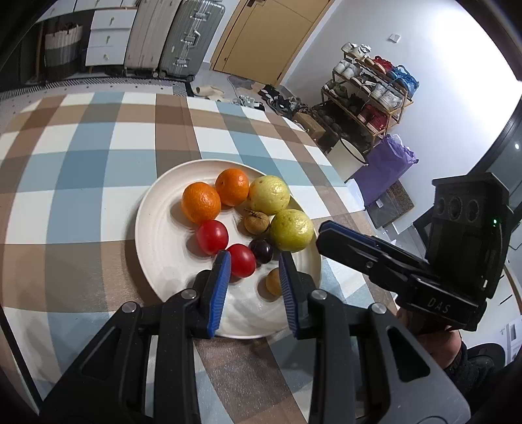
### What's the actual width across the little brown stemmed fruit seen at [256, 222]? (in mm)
37mm

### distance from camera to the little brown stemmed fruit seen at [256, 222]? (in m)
0.265m

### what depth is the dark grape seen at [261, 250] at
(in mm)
244mm

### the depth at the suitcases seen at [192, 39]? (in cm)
131.2cm

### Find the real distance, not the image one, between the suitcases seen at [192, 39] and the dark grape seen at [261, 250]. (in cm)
200.3cm

